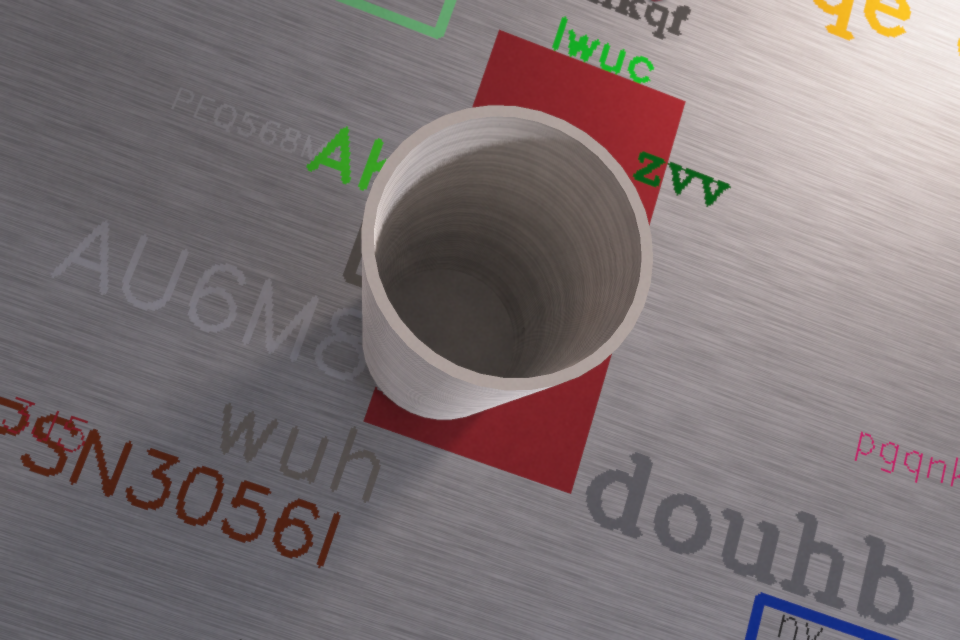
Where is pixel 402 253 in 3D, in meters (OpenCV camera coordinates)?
(-0.023, -0.020, 0.394)

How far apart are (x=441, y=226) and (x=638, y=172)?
0.091 meters

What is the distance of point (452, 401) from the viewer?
1.169ft

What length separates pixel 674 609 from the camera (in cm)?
41.5

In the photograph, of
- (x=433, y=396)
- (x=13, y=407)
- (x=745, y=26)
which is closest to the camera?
(x=433, y=396)

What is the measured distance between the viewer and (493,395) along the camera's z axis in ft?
1.077

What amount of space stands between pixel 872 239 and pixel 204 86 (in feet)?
0.769

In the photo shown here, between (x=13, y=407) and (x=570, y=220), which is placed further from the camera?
(x=13, y=407)

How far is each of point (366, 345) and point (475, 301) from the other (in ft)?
0.160

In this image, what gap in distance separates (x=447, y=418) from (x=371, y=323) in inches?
2.95

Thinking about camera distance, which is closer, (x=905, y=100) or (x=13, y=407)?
(x=13, y=407)

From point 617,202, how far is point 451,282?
0.098 meters

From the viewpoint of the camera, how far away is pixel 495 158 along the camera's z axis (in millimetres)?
353

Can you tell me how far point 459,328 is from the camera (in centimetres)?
42.0

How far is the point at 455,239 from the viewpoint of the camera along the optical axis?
0.402 m

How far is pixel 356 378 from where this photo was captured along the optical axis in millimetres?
414

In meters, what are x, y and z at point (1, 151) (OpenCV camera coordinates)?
(-0.149, -0.053, 0.410)

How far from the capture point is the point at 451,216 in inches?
15.17

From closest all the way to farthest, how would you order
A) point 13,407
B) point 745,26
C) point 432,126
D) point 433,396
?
point 432,126, point 433,396, point 13,407, point 745,26

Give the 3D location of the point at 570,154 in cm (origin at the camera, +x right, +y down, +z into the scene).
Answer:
(2.3, -4.3, 34.0)

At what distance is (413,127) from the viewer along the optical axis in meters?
0.438

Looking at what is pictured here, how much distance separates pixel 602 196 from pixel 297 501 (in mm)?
137

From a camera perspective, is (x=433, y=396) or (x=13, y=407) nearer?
(x=433, y=396)
